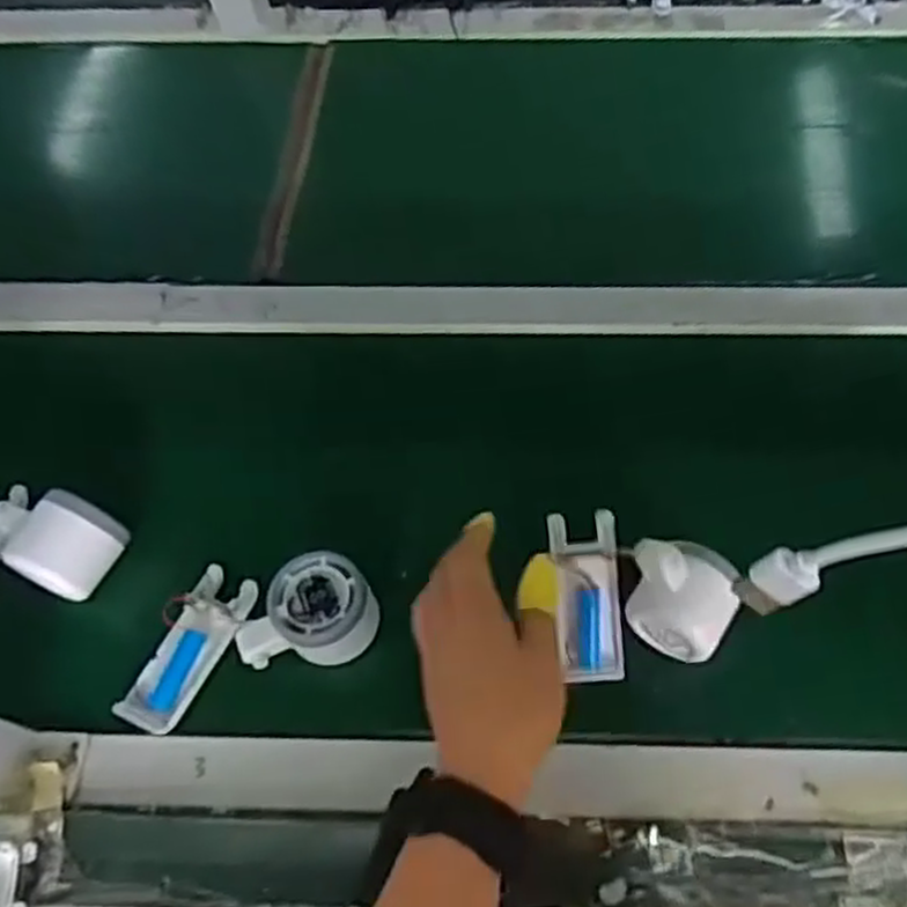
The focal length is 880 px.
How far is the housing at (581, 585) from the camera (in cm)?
53.3
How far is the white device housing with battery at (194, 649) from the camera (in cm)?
55.4
